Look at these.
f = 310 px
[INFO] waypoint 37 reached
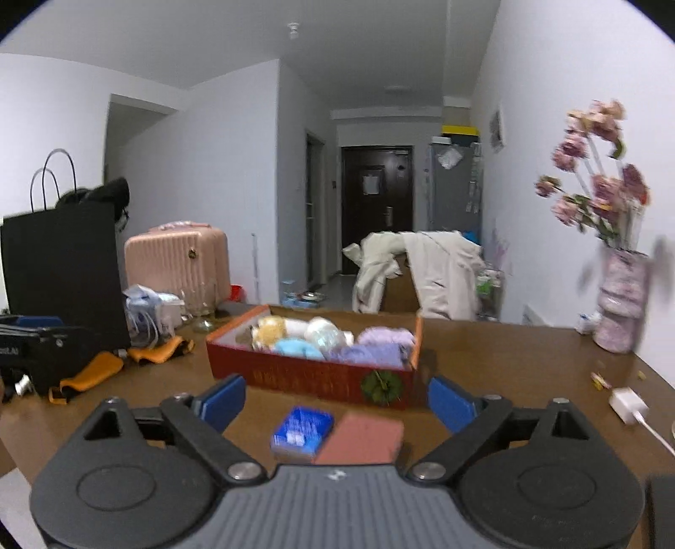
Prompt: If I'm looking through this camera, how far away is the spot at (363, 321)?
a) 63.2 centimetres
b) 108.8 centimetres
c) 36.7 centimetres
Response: a

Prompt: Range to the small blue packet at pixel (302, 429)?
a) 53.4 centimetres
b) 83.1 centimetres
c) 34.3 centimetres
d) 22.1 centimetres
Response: c

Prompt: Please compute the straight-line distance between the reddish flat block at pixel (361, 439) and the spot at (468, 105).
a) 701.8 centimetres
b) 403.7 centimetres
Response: b

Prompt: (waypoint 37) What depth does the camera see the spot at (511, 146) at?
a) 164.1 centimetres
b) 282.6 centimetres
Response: a

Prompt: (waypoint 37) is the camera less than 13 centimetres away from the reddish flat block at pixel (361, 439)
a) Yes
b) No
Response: b

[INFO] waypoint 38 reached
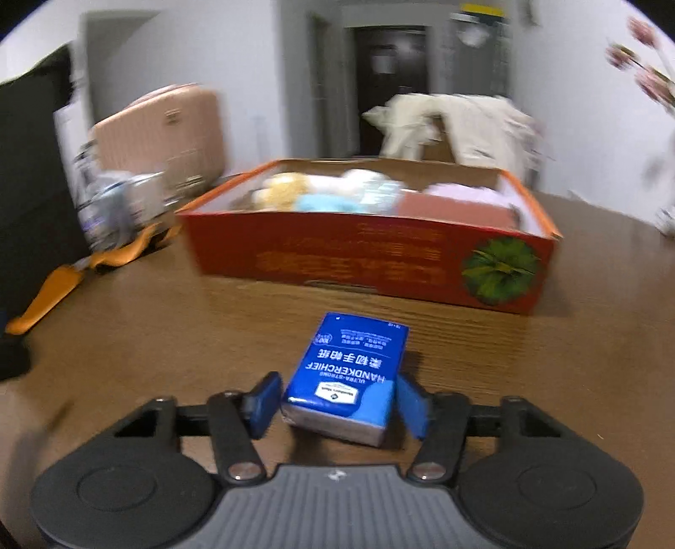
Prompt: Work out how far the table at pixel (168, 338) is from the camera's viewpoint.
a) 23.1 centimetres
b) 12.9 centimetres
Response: a

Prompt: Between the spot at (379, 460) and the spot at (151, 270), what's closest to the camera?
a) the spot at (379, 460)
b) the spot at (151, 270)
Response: a

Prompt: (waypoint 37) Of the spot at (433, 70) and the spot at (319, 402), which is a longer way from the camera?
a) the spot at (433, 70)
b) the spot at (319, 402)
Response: a

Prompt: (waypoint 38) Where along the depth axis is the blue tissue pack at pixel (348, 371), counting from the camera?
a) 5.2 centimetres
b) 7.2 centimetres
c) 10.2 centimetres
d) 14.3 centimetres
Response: d

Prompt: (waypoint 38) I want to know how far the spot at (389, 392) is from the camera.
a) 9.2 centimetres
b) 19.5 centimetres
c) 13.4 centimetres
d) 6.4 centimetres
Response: c

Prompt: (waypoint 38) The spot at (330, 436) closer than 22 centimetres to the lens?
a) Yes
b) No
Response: a

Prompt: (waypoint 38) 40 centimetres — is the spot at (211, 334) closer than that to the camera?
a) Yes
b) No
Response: a

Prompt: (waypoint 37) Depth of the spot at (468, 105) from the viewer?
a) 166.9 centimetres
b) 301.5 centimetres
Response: b

